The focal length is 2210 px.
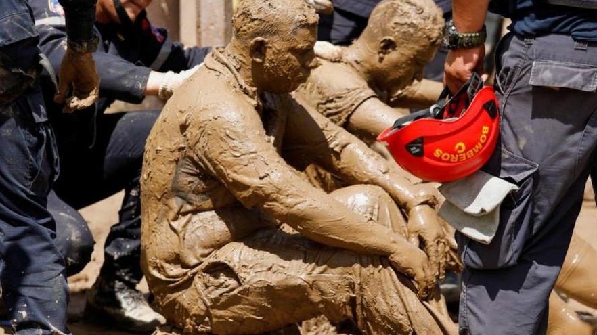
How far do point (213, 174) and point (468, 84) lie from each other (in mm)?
1624

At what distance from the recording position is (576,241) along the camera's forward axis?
9.18 metres

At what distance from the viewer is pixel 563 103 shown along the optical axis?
5.78 metres

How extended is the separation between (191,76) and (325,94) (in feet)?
6.07

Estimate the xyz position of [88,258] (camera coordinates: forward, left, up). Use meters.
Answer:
(8.84, 0.84, -0.36)

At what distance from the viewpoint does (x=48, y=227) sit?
7567 mm

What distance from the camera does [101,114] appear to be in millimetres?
9883

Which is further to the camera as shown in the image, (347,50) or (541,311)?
(347,50)

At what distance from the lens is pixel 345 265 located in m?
7.44

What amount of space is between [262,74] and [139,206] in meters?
2.05

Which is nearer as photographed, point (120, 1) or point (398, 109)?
point (120, 1)

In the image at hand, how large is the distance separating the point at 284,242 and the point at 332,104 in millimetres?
2184

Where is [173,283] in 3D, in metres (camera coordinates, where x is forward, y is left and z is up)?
(7.64, 0.43, -0.40)

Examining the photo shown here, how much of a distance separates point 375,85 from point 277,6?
282cm

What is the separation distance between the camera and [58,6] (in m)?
9.01

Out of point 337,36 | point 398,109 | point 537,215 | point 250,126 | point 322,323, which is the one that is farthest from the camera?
point 398,109

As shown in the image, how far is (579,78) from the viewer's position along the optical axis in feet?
18.6

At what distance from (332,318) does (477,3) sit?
1.96m

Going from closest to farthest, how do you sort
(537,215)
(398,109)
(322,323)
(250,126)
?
(537,215), (250,126), (322,323), (398,109)

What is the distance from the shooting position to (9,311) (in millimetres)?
7477

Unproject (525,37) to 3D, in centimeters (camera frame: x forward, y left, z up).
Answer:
(587, -60, 35)

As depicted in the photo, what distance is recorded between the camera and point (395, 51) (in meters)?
10.0

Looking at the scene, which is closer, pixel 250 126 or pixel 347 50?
pixel 250 126
